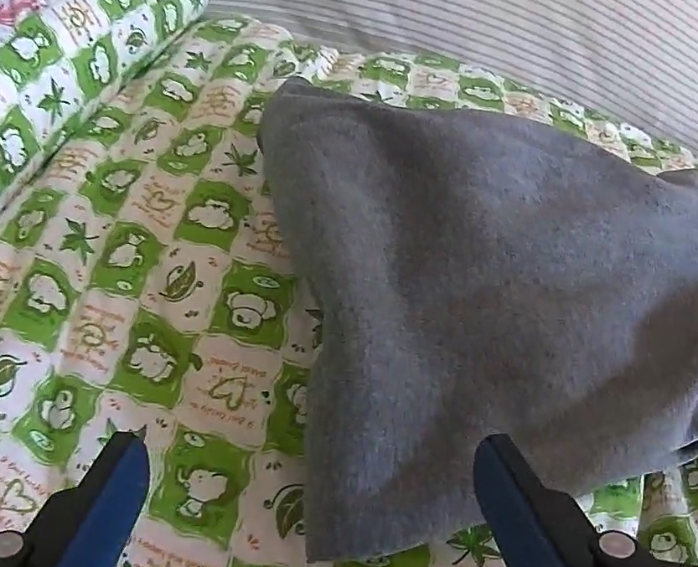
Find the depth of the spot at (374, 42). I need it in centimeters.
About 43.6 cm.
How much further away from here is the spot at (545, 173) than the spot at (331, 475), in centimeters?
About 7.8 cm further away.
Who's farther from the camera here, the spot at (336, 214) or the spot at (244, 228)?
The spot at (244, 228) sits farther back.
